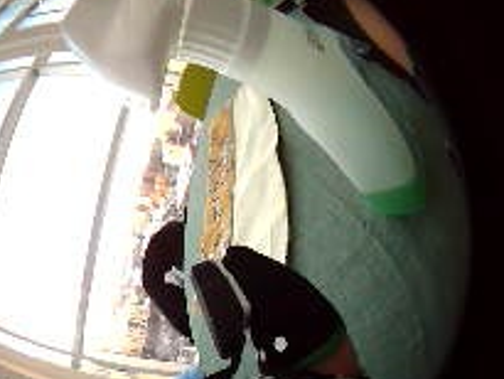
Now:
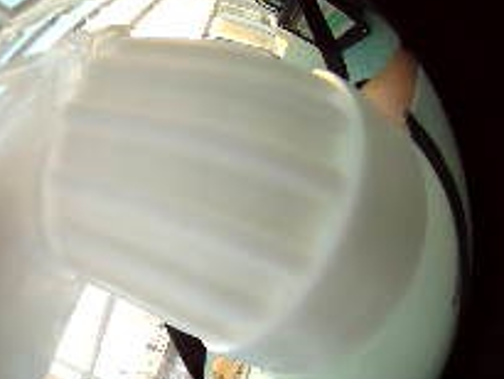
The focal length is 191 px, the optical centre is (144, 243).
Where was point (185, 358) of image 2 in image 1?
[168, 314]
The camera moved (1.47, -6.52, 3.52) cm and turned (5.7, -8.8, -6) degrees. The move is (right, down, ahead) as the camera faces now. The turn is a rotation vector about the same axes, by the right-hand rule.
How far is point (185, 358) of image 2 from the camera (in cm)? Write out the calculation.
Same point in image 1: (168, 314)
Lens distortion: too large to triangulate
Depth by eye ≈ 64.0 cm
